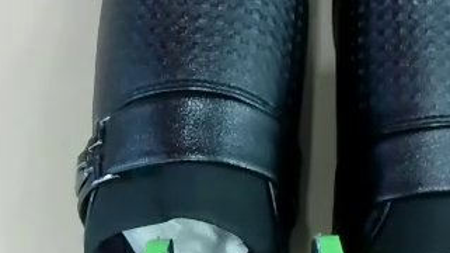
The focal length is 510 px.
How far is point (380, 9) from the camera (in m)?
0.173
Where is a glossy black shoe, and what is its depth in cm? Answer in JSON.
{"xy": [203, 21], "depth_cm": 16.6}
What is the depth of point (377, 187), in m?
0.153
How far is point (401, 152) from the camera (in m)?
0.153
